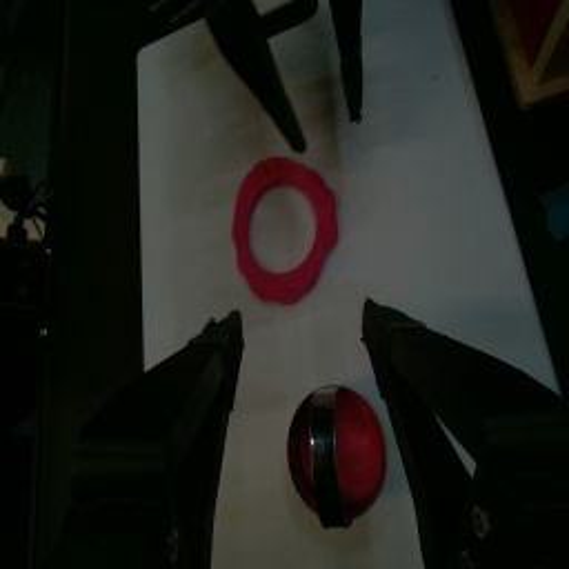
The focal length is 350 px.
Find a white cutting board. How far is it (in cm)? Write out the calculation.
Location: (427, 234)
Edge pixels: (146, 340), (514, 237)
Size in pixels = sqrt((514 - 146)^2 + (340 - 237)^2) = 382 px
Physical size: about 25.2 cm
Distance from the camera = focal length * physical size / size in pixels = 350 * 25.2 / 382 = 23.1 cm
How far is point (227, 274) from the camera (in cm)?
25.2
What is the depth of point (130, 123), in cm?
30.9
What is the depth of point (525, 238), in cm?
20.2
